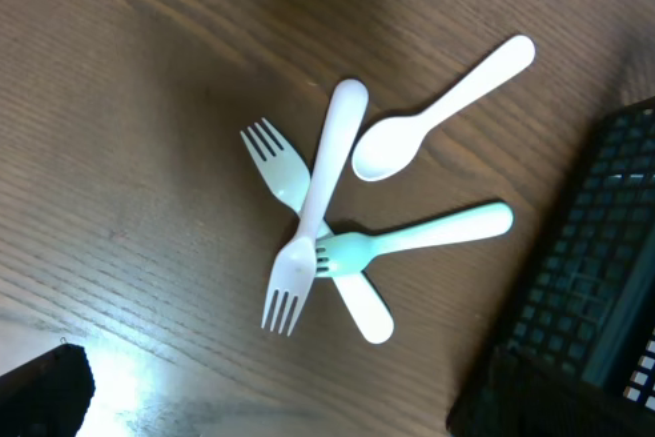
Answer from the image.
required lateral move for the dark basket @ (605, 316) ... right
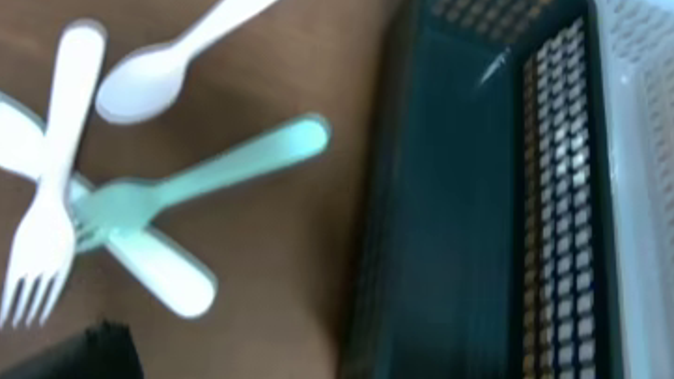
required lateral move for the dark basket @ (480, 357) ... right
